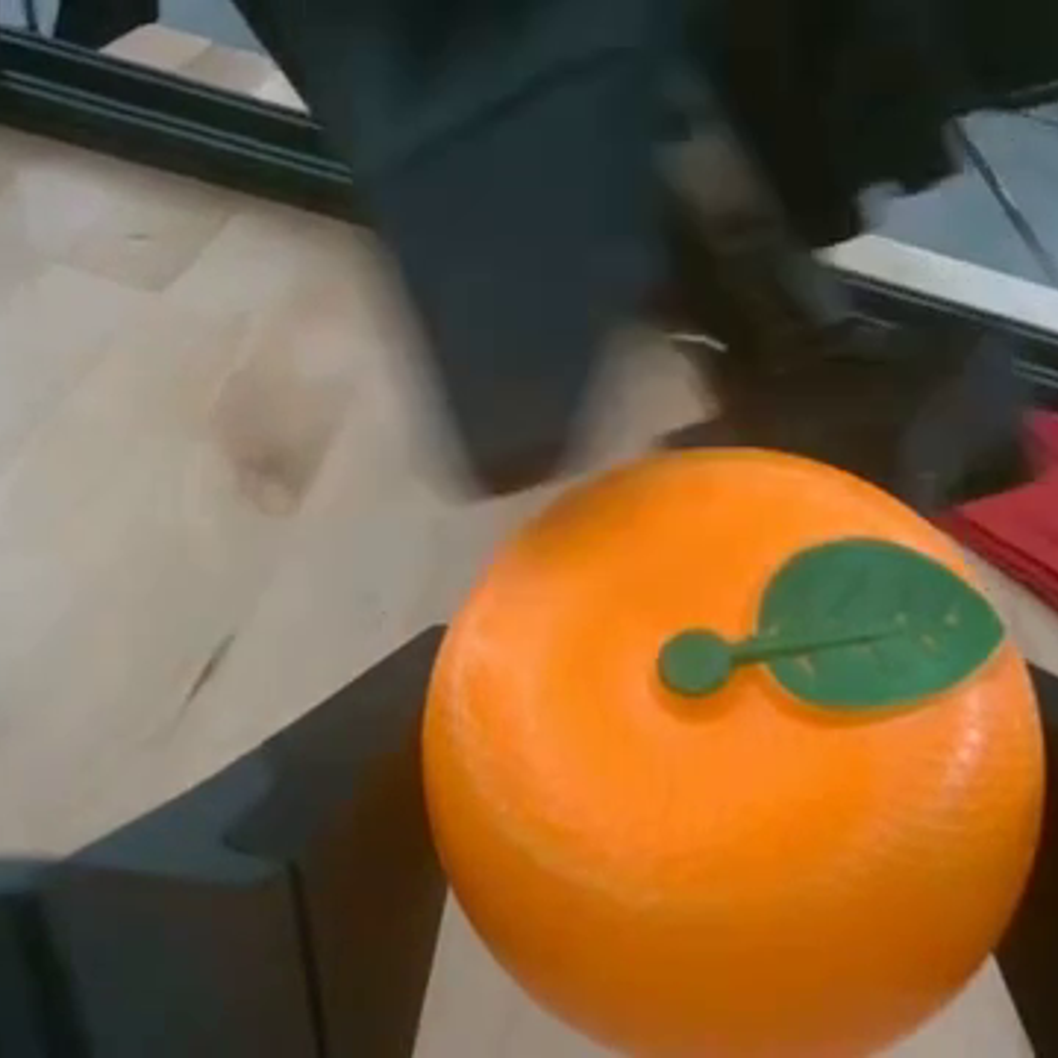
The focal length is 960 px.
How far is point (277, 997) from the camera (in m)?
0.058
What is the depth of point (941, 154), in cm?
15.3
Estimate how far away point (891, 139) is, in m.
0.151
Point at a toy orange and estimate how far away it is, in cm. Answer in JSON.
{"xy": [736, 759], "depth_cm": 6.7}
